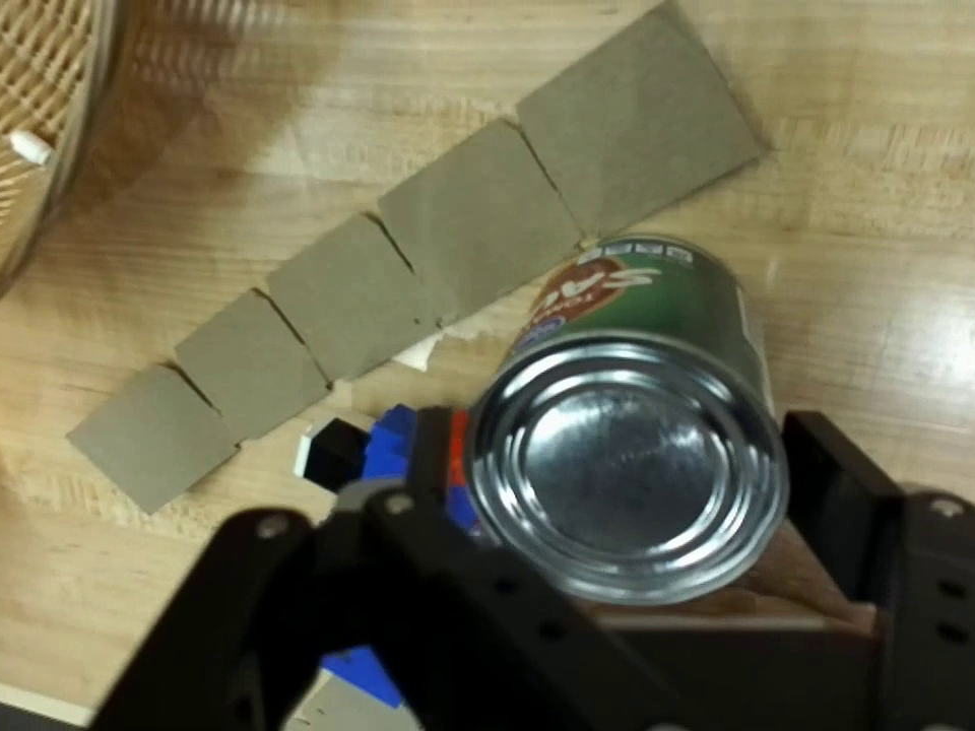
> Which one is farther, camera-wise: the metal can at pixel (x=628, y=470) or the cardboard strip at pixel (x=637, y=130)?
The cardboard strip
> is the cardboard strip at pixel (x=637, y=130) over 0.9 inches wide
Yes
